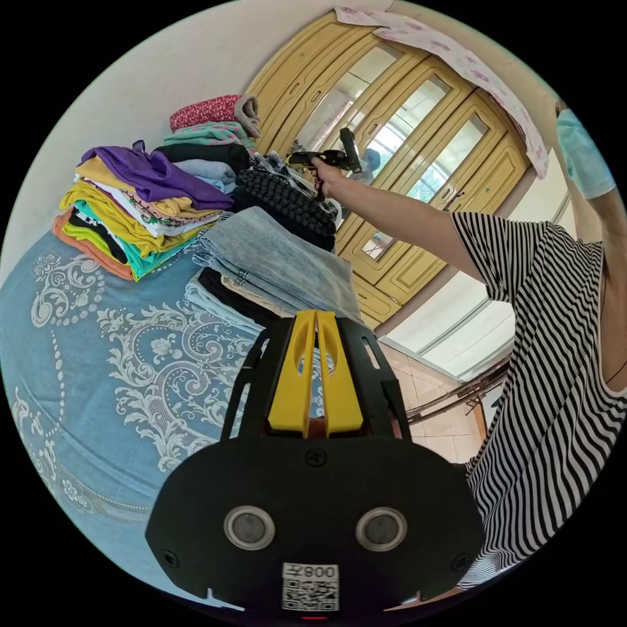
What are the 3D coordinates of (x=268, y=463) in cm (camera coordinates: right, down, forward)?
(-1.4, 4.4, 4.5)

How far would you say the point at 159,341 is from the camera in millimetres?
279

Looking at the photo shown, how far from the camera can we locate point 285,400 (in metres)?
0.070

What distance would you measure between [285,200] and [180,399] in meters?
0.664

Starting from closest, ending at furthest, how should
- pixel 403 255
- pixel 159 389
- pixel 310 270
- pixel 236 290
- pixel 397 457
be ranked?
pixel 397 457
pixel 159 389
pixel 236 290
pixel 310 270
pixel 403 255

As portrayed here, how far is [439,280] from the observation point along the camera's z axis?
138.1 cm

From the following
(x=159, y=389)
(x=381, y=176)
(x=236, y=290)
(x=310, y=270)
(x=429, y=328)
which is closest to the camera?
(x=159, y=389)

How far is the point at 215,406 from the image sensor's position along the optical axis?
275 mm

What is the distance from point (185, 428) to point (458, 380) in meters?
3.722

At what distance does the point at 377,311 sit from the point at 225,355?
5.313 feet

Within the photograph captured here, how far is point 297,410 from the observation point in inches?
2.62

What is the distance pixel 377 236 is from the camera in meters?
1.237

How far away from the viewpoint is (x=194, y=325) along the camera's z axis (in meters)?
0.344

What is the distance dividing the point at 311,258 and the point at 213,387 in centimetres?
39.2

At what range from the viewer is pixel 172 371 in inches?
10.49

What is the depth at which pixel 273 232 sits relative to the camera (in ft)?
1.439

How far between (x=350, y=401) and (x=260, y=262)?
1.053ft

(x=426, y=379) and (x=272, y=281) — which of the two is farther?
(x=426, y=379)

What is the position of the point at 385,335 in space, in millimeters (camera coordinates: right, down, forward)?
(734, 172, 1846)

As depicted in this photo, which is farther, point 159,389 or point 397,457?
point 159,389

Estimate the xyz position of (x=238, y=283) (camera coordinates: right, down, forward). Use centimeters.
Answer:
(-13.6, -6.4, 30.7)

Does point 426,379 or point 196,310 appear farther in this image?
point 426,379

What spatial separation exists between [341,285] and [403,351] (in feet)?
6.212
